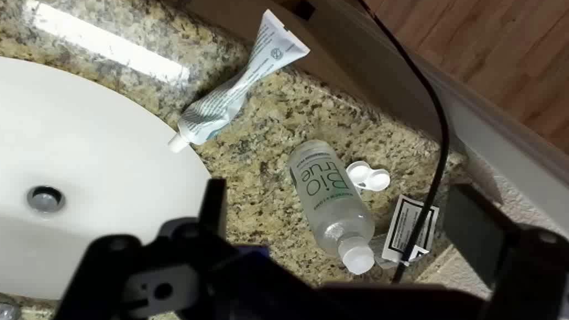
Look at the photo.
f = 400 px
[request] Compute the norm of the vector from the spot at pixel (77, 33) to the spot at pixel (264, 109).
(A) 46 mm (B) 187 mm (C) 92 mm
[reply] (B) 187 mm
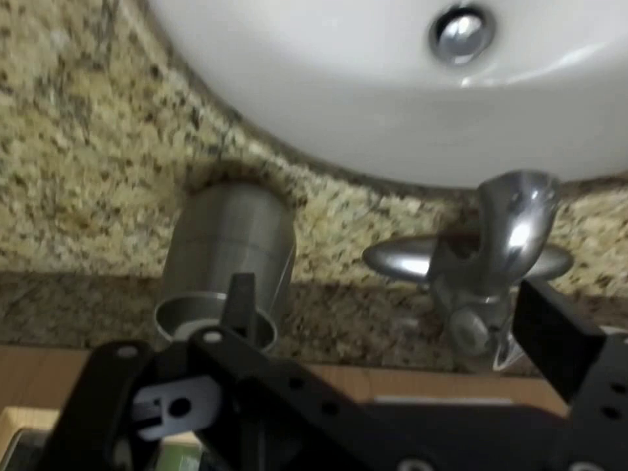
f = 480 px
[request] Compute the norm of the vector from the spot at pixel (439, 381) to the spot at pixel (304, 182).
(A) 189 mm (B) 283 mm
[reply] (A) 189 mm
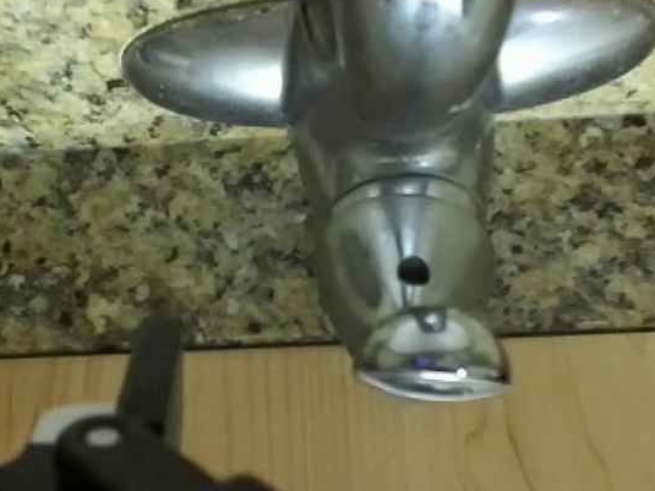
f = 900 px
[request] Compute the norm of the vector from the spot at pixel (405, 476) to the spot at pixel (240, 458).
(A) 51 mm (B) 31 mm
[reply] (A) 51 mm
